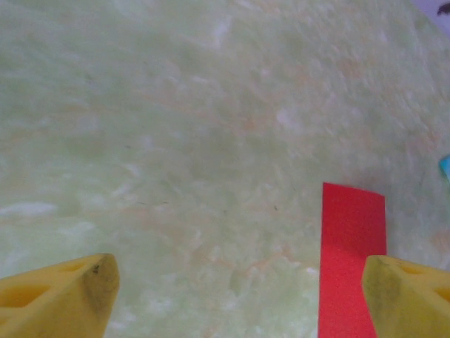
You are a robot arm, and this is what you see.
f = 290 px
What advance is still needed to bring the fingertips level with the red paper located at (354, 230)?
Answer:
173 millimetres.
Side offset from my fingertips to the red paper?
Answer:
Right: 124 millimetres.
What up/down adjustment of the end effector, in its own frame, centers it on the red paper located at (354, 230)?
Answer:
Down: 149 millimetres.
